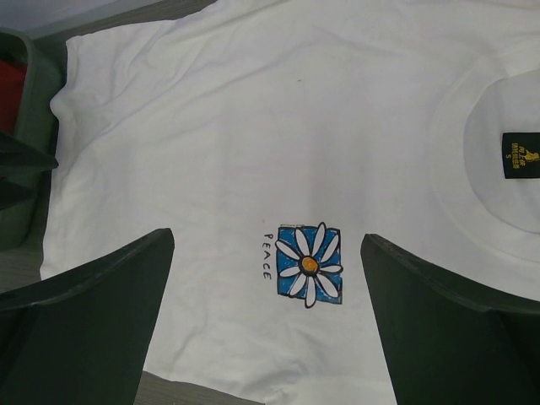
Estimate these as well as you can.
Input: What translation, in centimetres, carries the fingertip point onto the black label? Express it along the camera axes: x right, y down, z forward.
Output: (21.4, -6.6, 12.9)
